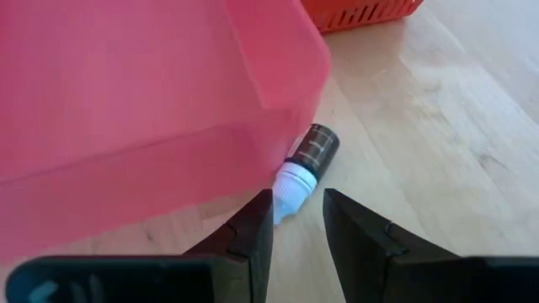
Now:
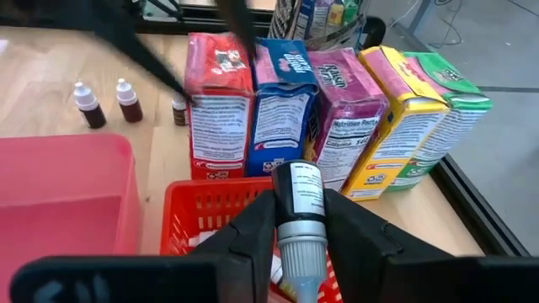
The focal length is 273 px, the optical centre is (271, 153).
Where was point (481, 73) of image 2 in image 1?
out of view
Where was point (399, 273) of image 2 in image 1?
on the gripper
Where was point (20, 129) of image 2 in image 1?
out of view
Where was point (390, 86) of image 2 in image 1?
out of view
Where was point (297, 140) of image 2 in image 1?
out of view
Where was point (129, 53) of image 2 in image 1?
moved
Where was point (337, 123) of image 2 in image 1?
out of view
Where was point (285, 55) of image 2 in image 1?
out of view
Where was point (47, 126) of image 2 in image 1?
out of view
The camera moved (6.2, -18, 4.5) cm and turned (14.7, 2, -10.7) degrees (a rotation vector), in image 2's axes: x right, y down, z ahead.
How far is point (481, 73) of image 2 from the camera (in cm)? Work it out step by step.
In image 1: out of view, so can't triangulate
Estimated depth ≈ 243.0 cm
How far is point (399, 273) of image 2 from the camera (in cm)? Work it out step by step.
In image 1: it moves with the camera, so can't triangulate
Estimated depth ≈ 5.3 cm
